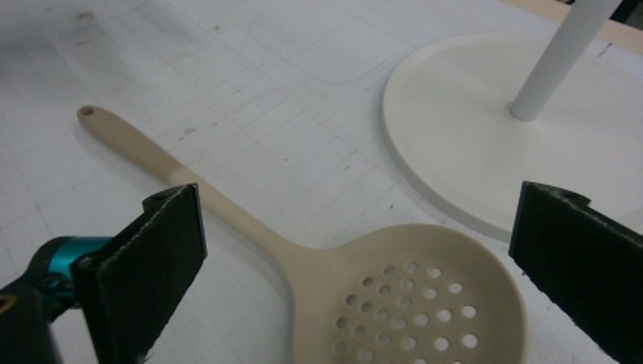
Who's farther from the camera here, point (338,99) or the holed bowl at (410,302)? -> Point (338,99), by depth.
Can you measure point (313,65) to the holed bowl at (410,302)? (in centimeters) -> Around 22 centimeters, point to point.
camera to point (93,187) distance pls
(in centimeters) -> Looks like 23 centimeters.
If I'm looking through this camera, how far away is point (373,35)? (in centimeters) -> Around 32 centimeters.
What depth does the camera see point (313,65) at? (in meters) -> Somewhere near 0.30 meters.
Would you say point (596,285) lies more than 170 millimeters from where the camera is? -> no
